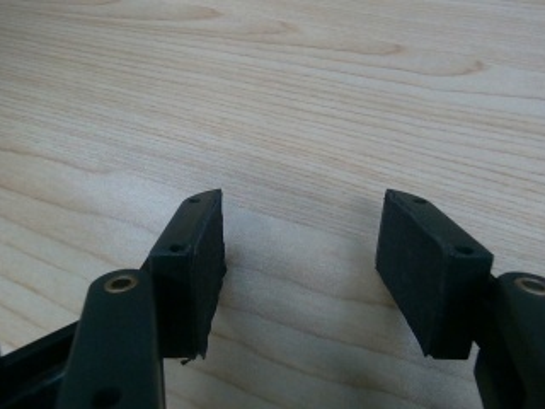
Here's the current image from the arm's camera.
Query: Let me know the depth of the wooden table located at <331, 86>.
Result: roughly 0.147 metres
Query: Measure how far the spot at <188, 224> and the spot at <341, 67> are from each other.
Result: roughly 0.107 metres
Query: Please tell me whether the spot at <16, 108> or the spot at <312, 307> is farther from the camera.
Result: the spot at <16, 108>
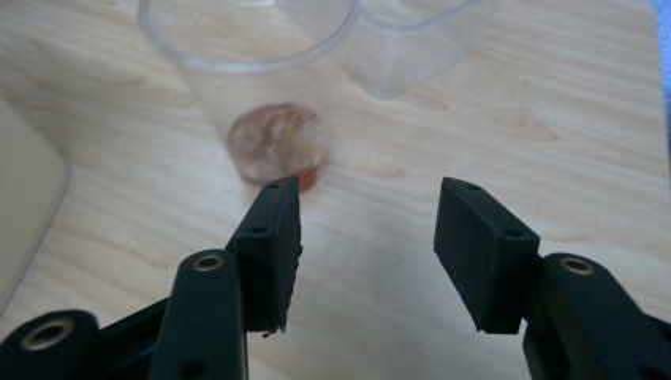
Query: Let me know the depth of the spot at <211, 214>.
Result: roughly 0.177 metres
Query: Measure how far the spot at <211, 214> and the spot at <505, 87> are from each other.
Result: roughly 0.199 metres
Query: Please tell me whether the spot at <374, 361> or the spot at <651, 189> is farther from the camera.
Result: the spot at <651, 189>
